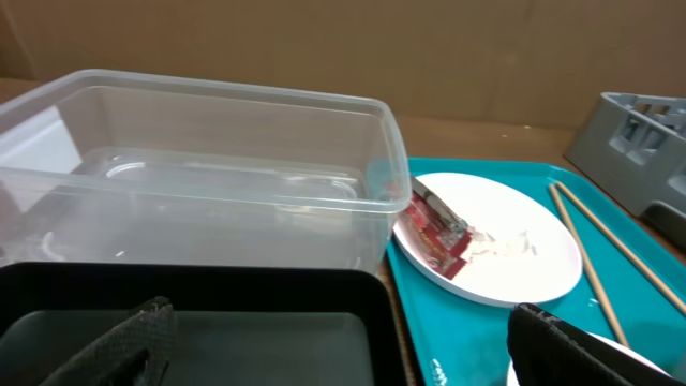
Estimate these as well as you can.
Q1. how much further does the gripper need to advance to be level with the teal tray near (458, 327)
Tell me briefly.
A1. 5.1 in.

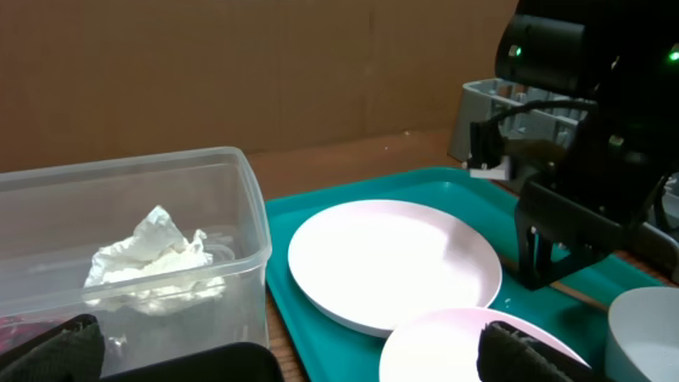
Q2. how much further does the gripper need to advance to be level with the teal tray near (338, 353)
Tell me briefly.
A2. 5.5 in.

